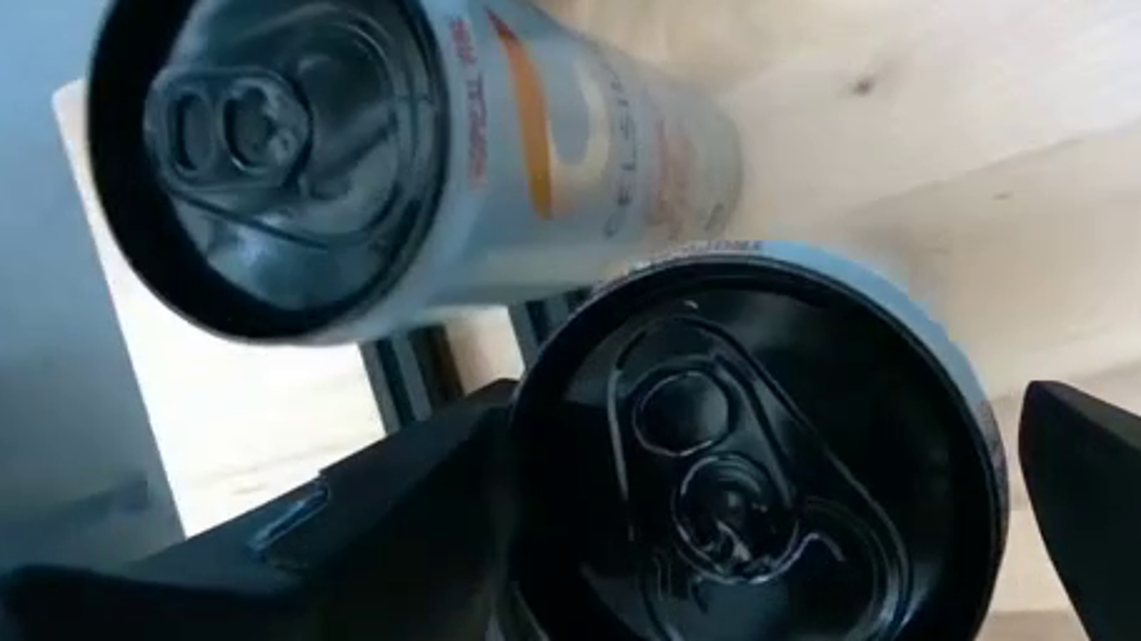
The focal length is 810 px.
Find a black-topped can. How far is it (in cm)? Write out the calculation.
Location: (754, 429)
Opposite edges: (524, 480), (1004, 480)
Size in pixels = 1004 - 524 = 480 px
Real size ≈ 5.7 cm
Depth = focal length · real size / size in pixels = 810 · 5.7 / 480 = 9.6 cm
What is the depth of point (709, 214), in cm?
20.3
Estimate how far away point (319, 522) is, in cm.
6.8
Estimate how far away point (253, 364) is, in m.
0.277
